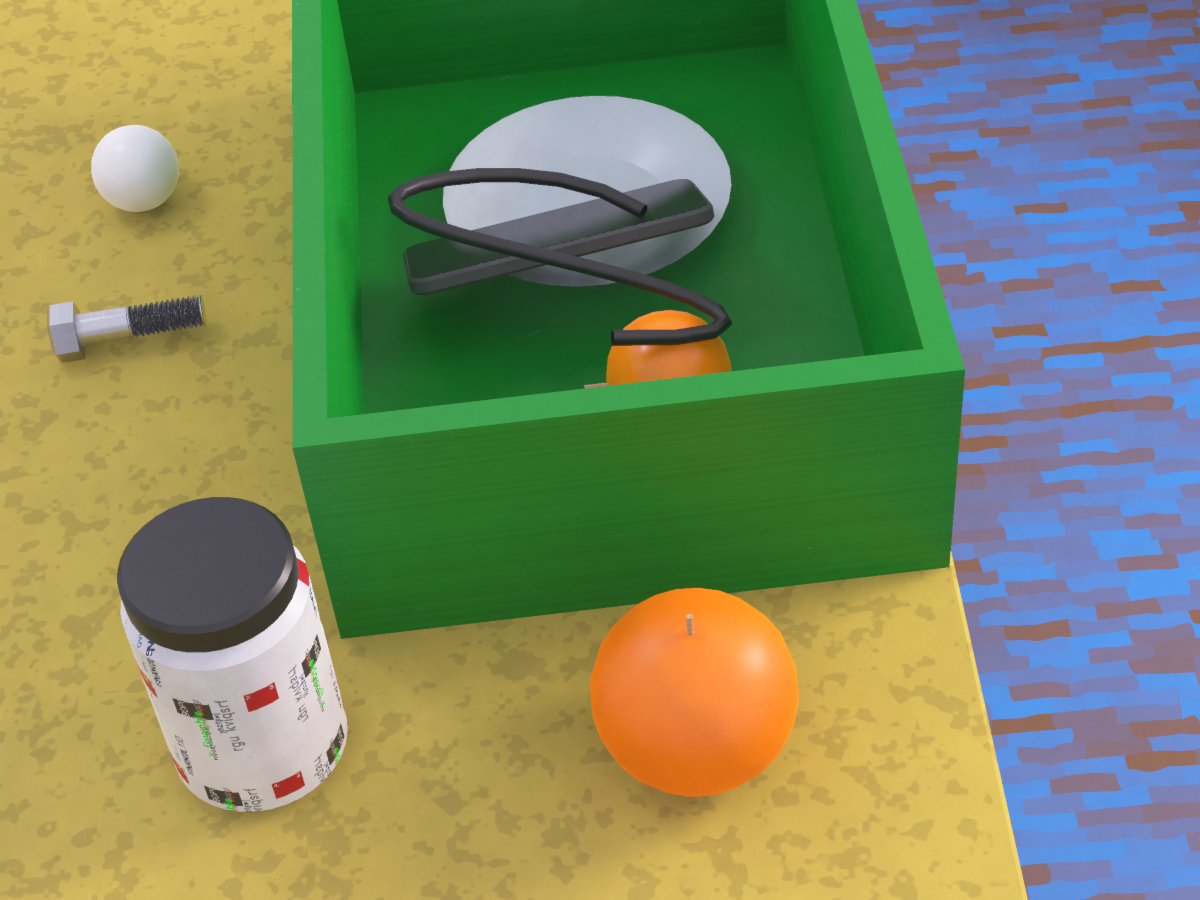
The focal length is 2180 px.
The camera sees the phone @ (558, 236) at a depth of 100 cm.
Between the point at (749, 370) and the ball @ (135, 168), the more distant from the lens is the ball @ (135, 168).
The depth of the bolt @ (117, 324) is 104 cm.
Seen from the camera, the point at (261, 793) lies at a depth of 85 cm.
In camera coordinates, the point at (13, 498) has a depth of 99 cm.
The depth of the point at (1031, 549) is 188 cm.
